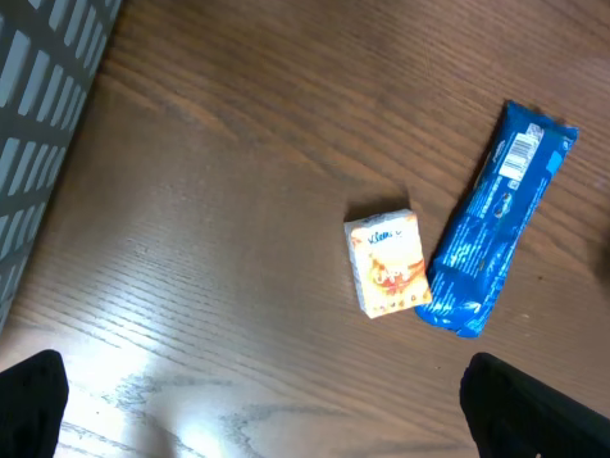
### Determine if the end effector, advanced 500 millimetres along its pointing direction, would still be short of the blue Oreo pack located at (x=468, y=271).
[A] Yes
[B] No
B

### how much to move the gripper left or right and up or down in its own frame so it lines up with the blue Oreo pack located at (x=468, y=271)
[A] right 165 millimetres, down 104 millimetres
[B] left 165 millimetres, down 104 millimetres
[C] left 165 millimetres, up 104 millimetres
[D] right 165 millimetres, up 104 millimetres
A

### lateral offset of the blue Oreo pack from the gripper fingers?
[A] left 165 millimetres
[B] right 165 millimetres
B

